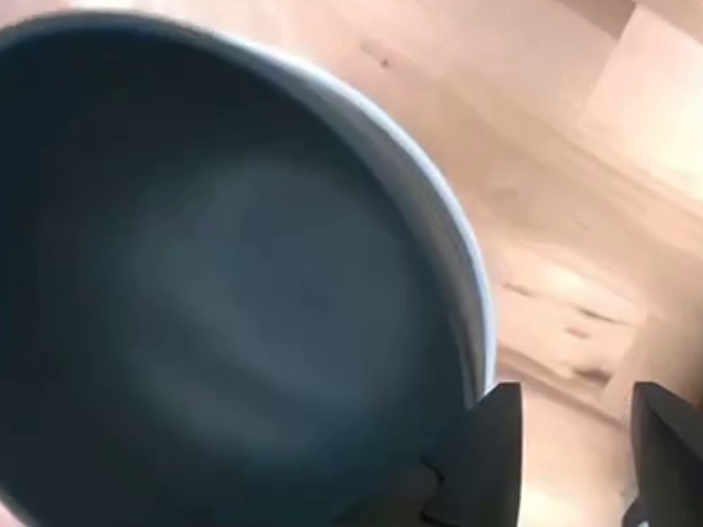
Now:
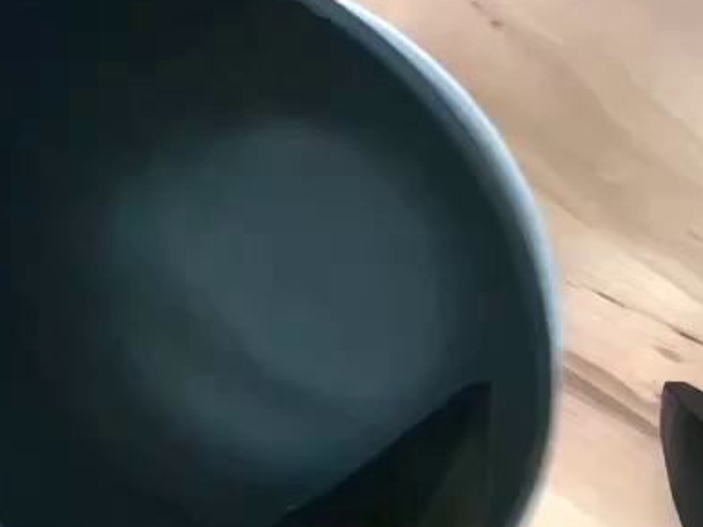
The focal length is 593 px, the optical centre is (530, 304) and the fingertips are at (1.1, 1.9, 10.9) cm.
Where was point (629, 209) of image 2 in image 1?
[521, 208]
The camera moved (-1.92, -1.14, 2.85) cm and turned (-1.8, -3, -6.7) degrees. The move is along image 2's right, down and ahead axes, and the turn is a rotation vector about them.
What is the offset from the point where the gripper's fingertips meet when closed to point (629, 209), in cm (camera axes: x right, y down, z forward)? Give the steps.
In image 1: (521, 208)
Lens distortion: small
Without the rotation = (521, 208) rotated by (1.8, 3, 6.7) degrees = (564, 190)
Disparity in x = 564 − 629 = -65 px
Pixels from centre = 564 − 530 = 34 px
Depth = (focal length × move right − pixels from centre × move ahead) / disparity = (593 × (-1.92) − 34 × 2.85) / (-65) = (-1138.56 − 96.9) / (-65) = -1235.46 / (-65) = 19.0 cm
Right of the camera = (x − centre x) × depth / focal length = (629 − 530) × 19.0 / 593 = 3.2 cm
Down from the camera = (y − centre y) × depth / focal length = (209 − 304) × 19.0 / 593 = -3.0 cm
Offset = (right, down, depth) − fingertips = (3.2, -3.0, 19.0) − (1.1, 1.9, 10.9) = (2.1, -4.9, 8.1) cm
Would closing now pinch that exact spot? no
